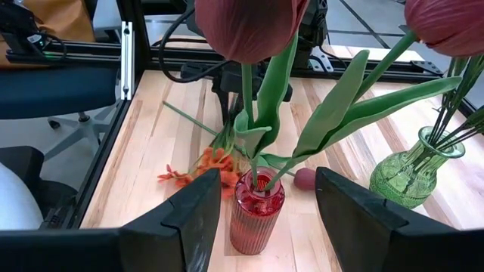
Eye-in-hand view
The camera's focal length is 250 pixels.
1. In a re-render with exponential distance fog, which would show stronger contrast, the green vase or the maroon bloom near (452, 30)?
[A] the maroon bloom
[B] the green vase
A
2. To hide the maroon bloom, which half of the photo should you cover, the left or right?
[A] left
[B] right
B
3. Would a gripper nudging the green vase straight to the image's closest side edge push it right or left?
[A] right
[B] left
A
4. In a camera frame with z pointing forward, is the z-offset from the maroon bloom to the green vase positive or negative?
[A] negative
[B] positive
B
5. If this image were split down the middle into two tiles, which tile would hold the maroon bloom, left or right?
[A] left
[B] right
B
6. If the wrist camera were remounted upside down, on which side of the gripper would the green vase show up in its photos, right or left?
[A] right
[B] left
B
